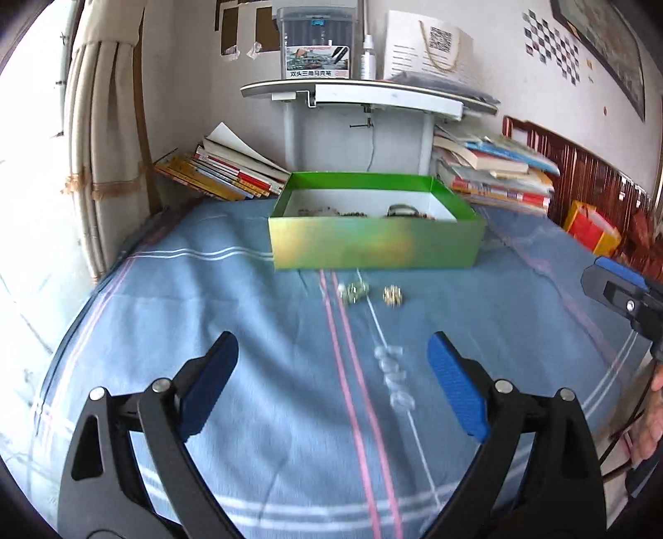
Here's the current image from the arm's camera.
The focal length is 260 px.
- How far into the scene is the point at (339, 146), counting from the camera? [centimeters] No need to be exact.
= 63
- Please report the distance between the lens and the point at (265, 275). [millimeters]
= 312
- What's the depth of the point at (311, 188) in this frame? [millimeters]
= 462
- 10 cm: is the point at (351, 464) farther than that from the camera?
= yes
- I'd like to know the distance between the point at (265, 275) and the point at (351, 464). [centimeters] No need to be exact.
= 24
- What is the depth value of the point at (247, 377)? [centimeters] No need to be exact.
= 20
